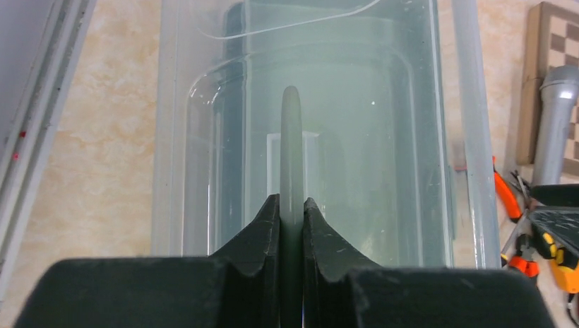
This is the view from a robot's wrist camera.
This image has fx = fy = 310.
Q1. Estimate depth: pixel <378, 188>.
A1. 21.5 cm

Q2. Pixel <388, 124> is how far from the camera?
A2. 22.2 cm

Q3. Roughly how far is pixel <378, 188> from pixel <132, 57> in the actual scene?
A3. 36.2 cm

